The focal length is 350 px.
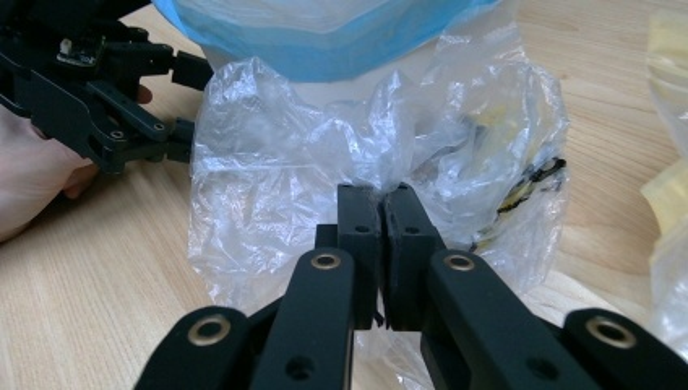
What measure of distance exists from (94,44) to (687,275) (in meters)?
0.311

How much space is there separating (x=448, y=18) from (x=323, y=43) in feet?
0.166

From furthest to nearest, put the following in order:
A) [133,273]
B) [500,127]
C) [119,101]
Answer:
[133,273]
[119,101]
[500,127]

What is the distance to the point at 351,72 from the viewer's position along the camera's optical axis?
0.459 feet

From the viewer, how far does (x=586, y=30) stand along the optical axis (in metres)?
0.265

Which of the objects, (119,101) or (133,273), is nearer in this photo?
(119,101)

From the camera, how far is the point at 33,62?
168mm

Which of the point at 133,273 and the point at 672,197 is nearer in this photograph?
the point at 672,197

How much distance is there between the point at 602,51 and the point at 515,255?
20.6 cm

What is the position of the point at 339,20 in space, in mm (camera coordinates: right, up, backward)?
(-1, 61, -123)

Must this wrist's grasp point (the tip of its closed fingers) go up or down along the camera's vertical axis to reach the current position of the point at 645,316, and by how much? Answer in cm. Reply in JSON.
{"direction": "down", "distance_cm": 4.3}

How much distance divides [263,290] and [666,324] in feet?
0.521

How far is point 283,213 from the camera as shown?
0.129m

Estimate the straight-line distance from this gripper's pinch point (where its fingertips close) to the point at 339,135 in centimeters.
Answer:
3.2

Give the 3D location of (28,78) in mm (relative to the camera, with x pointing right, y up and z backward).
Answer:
(-150, 55, -167)

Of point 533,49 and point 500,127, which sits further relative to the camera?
point 533,49

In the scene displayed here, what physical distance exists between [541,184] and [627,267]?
2.90 inches

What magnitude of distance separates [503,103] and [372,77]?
52 mm

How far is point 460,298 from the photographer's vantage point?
62 millimetres

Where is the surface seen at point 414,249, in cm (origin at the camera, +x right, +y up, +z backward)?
(1.6, -1.2, -8.0)

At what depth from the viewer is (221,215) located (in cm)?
13.8

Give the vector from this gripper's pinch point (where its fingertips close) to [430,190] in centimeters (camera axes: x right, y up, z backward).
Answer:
(2.2, 0.8, -1.1)

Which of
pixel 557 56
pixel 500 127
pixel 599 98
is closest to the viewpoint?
pixel 500 127

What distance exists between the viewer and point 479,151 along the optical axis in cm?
12.6

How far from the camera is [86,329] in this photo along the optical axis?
0.593 ft

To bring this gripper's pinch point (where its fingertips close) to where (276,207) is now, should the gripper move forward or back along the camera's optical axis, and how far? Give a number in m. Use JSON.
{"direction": "forward", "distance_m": 0.019}

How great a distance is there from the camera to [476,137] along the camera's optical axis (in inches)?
5.06
